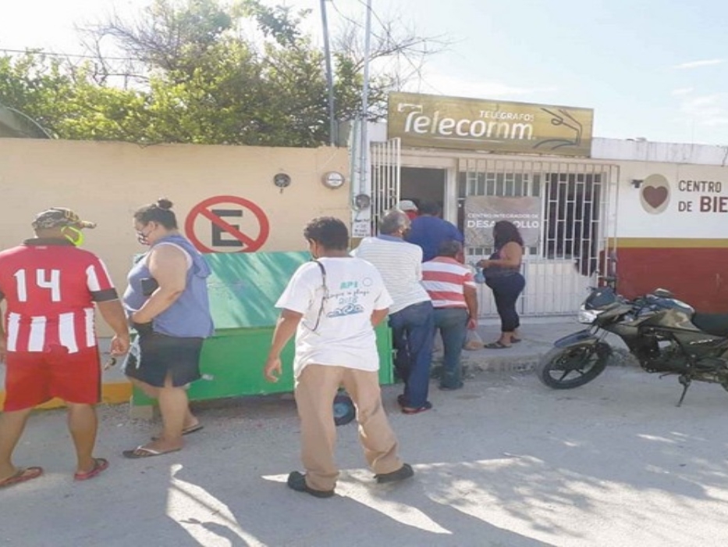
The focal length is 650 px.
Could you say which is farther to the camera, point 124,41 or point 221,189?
point 124,41

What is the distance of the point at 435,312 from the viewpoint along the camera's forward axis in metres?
5.16

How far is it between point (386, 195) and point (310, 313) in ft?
13.3

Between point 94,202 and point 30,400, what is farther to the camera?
point 94,202

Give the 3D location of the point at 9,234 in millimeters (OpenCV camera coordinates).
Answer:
(-3321, -363, 6293)

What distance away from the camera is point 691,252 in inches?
344

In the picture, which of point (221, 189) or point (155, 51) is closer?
point (221, 189)

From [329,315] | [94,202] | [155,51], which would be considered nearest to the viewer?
[329,315]

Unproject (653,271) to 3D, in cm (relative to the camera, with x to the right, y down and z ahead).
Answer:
(387, -3, 857)

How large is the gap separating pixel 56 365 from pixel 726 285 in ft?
28.3

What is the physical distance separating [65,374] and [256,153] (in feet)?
11.9

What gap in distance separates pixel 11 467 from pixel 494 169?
5934 mm

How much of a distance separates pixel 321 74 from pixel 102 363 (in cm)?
446

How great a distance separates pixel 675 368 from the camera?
508cm

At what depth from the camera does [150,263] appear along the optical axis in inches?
150

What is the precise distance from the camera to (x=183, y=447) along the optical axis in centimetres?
420

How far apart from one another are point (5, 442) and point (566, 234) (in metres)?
6.64

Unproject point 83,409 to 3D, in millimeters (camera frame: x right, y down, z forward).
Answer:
(-1545, 750, 3673)

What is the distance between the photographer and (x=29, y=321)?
3516 millimetres

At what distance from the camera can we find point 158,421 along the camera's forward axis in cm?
478

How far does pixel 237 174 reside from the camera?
22.0 feet

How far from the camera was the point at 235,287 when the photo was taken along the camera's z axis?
5.01 m

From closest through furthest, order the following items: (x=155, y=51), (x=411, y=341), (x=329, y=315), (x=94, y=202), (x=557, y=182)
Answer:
1. (x=329, y=315)
2. (x=411, y=341)
3. (x=94, y=202)
4. (x=557, y=182)
5. (x=155, y=51)
